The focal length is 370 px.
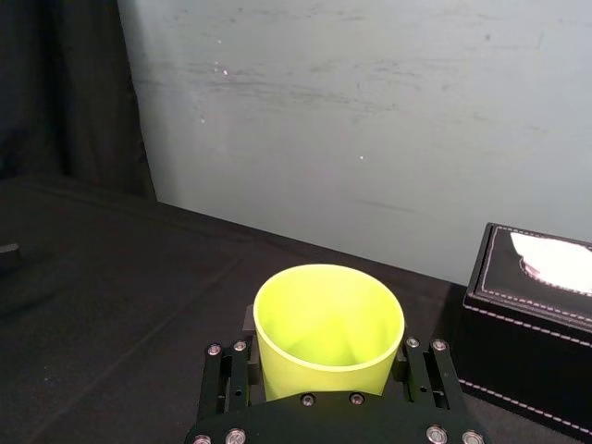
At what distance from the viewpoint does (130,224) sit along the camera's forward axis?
1.821ft

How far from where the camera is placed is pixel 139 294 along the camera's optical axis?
407 millimetres

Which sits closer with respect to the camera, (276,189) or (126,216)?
(126,216)

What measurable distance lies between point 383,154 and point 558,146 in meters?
0.262

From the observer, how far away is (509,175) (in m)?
0.569

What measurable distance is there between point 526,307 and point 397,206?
18.10 inches

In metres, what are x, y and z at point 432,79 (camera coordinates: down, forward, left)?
(-0.233, 0.567, -0.208)

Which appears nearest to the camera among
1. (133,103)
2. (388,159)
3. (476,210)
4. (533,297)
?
(533,297)

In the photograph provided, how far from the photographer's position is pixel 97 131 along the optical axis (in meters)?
0.796

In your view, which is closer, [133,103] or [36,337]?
[36,337]

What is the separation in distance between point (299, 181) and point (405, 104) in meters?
0.274

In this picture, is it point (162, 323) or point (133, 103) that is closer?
point (162, 323)

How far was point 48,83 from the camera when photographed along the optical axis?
2.361 ft

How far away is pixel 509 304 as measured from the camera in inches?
9.60

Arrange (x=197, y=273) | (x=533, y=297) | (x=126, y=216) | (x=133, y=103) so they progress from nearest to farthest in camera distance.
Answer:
(x=533, y=297)
(x=197, y=273)
(x=126, y=216)
(x=133, y=103)

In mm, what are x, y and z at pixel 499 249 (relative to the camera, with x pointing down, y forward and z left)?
(18, 304, -167)

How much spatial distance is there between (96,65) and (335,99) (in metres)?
0.497

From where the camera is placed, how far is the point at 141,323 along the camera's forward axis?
36.7 cm

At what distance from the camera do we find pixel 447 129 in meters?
0.587

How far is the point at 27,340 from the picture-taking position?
1.136 feet

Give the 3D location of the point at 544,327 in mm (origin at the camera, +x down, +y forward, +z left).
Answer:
(65, 235, -159)

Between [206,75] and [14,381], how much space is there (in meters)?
0.669

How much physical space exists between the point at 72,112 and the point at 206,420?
0.861 m
